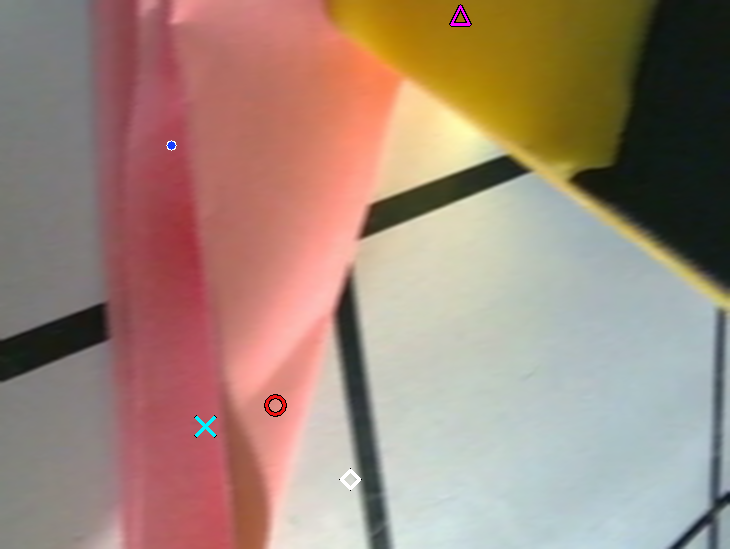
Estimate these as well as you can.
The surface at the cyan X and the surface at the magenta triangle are 5.2cm apart.
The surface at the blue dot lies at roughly 8.7cm from the camera.
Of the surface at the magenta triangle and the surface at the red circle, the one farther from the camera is the surface at the red circle.
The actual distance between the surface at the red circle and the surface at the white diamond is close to 1.9cm.
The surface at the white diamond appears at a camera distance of 11.4cm.
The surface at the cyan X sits 9.6cm from the camera.
